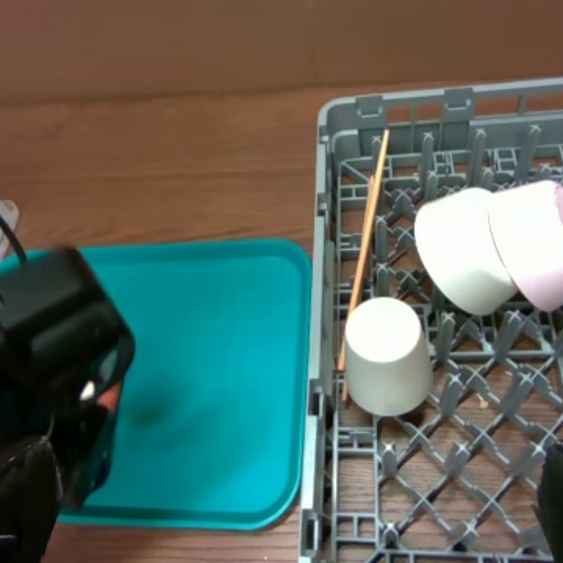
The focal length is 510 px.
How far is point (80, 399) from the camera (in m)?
0.335
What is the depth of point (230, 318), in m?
0.554
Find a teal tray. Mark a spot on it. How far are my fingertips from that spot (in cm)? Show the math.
Where the fingertips would meet: at (296, 465), depth: about 9.5 cm
Teal tray: at (210, 297), depth: about 57.2 cm
Ahead = object depth - fingertip depth = 57.2 - 9.5 = 47.7 cm
Right of the fingertips: about -9.8 cm
Down from the fingertips: about -1.4 cm
Straight-line distance = sqrt(ahead^2 + right^2 + down^2) = sqrt(47.7^2 + (-9.8)^2 + (-1.4)^2) = 48.7 cm
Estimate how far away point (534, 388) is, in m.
0.459
